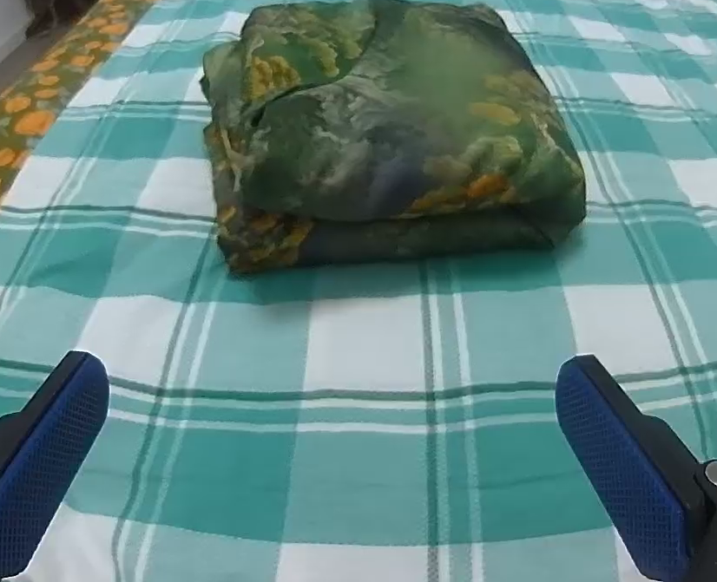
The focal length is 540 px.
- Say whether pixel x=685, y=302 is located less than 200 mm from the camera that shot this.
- No
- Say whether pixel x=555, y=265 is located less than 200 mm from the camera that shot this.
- No
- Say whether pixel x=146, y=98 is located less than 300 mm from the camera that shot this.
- No
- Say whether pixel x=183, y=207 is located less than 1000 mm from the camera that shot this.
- Yes
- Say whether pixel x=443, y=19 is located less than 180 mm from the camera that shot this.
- No
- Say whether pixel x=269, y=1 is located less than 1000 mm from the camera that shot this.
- Yes
